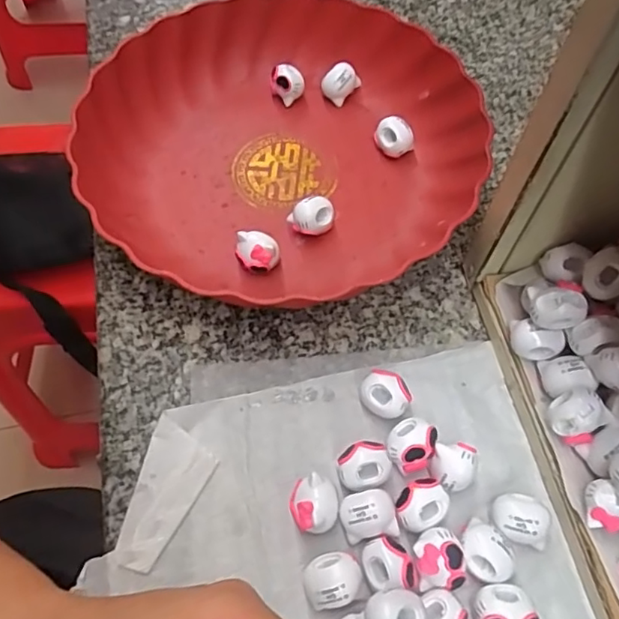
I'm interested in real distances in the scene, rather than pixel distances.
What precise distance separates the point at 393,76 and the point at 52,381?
0.886 meters

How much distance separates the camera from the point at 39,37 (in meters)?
1.494

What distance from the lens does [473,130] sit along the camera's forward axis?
1.137 feet

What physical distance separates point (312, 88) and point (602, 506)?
0.326m

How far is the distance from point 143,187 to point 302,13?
172mm

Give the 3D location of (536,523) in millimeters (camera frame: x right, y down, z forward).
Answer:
(101, 95, 251)

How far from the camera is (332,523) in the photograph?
25.9 cm

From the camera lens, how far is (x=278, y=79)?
15.60 inches

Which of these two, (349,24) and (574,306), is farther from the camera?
(349,24)

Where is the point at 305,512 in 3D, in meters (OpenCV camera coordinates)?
(-0.002, 0.092, 0.255)

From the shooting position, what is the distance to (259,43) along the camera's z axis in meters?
0.414

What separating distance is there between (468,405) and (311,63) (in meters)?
0.272

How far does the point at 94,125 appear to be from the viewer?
35.3cm

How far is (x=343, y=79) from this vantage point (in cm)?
39.6

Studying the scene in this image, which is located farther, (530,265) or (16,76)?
(16,76)

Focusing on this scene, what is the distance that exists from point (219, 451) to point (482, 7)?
16.52 inches

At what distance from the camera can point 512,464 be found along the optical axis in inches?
11.09

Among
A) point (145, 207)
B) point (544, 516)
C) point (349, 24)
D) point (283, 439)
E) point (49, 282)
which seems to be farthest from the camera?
point (49, 282)

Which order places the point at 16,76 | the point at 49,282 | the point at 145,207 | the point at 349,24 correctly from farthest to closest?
the point at 16,76 → the point at 49,282 → the point at 349,24 → the point at 145,207

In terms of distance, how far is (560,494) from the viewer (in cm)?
26.6

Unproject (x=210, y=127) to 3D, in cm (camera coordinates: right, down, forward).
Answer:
(-7.0, -12.9, 40.0)

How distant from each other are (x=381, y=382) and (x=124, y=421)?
0.444ft
